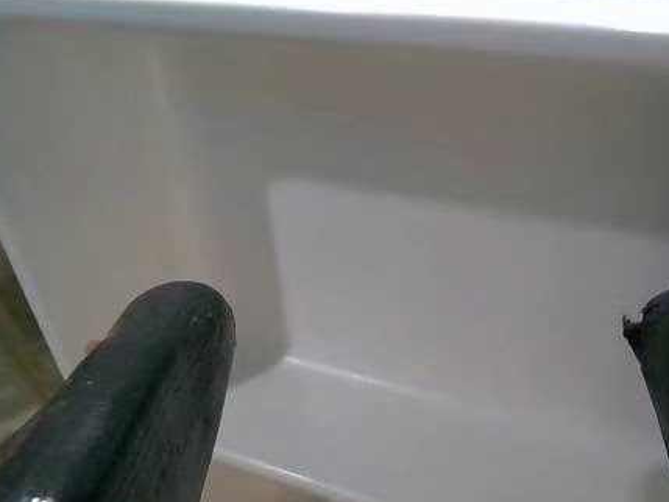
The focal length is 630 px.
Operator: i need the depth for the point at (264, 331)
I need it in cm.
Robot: That's 31 cm.
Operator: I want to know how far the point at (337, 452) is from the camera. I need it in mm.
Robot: The depth is 281 mm.
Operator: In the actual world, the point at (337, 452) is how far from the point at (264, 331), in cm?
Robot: The distance is about 7 cm.
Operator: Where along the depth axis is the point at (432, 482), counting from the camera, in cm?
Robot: 26 cm from the camera.
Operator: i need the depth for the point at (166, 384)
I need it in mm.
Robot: Maybe 74 mm.
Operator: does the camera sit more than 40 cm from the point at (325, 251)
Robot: No.
